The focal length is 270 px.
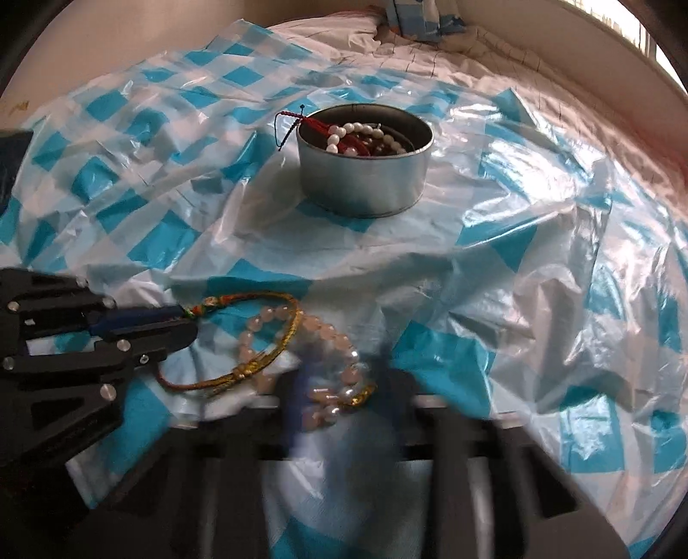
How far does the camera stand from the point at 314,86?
0.35 m

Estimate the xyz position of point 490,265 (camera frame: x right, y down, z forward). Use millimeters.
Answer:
(82, -13, 133)

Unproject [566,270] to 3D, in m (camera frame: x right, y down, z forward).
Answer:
(0.143, -0.012, 0.127)

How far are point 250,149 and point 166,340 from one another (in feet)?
0.61

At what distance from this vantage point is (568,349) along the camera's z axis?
107 millimetres

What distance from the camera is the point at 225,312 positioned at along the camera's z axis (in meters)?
0.13

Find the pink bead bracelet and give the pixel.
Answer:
(340, 344)

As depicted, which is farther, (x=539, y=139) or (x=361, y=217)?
(x=539, y=139)

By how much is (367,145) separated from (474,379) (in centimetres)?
17.7

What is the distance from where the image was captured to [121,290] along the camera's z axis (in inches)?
4.89

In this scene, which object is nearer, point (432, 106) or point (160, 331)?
point (160, 331)

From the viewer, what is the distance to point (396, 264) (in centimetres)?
13.1

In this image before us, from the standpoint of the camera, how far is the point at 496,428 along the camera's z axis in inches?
2.39

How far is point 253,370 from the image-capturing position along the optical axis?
4.26 inches

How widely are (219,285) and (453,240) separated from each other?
5.59 inches

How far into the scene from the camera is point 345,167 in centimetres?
14.7

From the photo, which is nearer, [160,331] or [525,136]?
[160,331]

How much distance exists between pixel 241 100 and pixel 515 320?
1.454 ft
